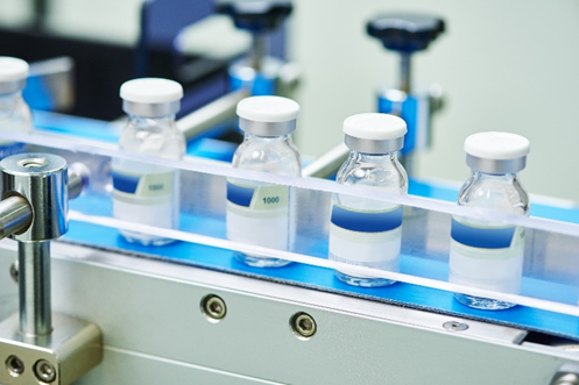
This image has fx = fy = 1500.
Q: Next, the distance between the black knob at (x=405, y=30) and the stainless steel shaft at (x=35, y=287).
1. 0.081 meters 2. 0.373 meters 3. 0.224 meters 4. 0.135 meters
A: 3
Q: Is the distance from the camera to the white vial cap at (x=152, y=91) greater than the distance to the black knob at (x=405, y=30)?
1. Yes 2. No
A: 2
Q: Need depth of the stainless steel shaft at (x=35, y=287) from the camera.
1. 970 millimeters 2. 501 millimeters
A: 2
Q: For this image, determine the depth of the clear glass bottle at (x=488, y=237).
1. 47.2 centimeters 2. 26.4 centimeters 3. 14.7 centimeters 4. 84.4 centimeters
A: 1
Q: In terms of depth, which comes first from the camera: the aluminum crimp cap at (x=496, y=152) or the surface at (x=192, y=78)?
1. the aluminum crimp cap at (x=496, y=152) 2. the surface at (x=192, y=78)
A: 1
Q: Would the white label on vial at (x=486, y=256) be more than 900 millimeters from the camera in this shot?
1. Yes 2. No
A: 2
